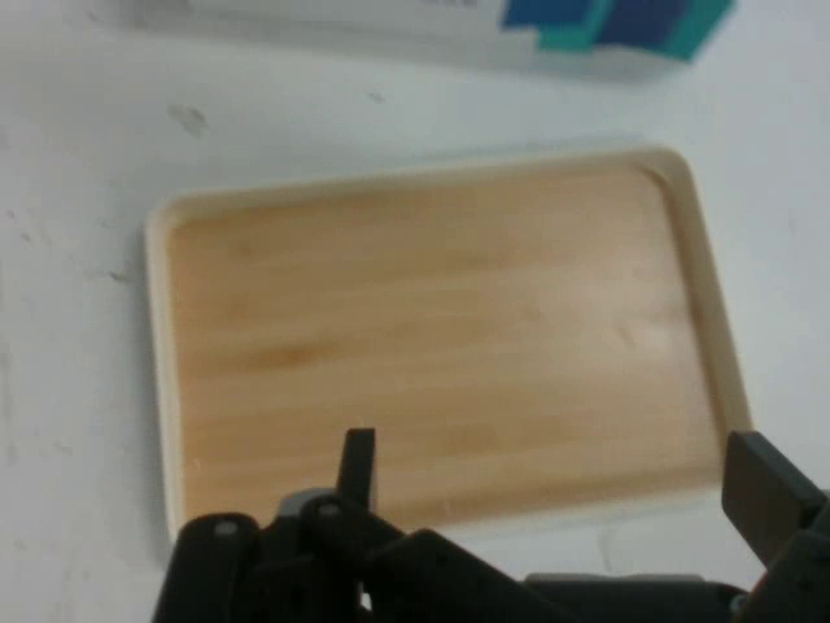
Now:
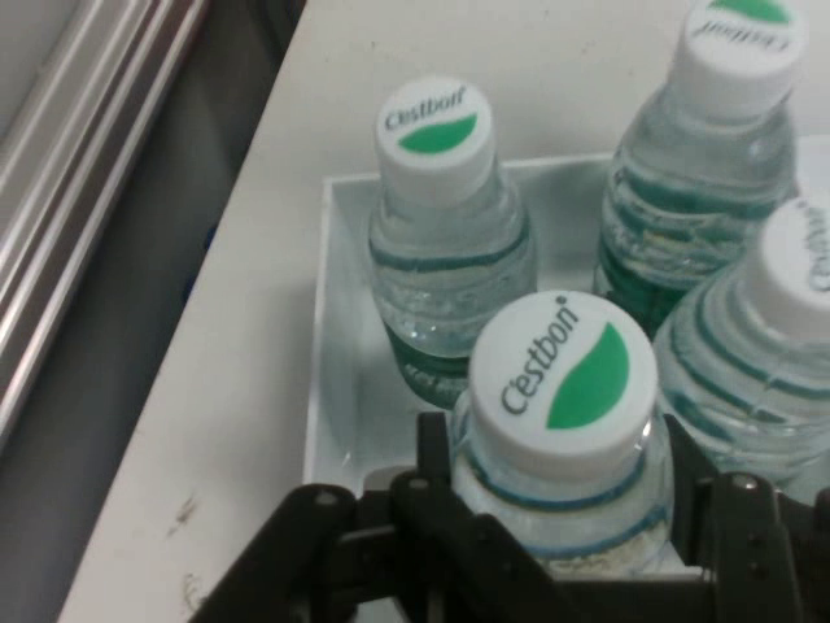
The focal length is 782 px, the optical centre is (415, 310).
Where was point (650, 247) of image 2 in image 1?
out of view
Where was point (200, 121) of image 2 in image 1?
out of view
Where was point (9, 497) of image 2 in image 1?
out of view
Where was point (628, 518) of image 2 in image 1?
out of view
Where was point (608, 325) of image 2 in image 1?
out of view
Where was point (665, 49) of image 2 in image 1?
out of view
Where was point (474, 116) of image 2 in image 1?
out of view
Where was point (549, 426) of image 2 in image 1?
out of view
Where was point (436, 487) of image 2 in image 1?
on the gripper
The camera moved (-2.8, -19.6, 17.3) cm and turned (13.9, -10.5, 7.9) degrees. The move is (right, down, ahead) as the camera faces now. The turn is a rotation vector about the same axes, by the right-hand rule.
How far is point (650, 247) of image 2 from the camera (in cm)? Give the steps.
Same point in image 1: out of view, so can't triangulate
Depth: about 27.0 cm
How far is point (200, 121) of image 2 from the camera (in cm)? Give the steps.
Same point in image 1: out of view, so can't triangulate
Depth: about 80.8 cm
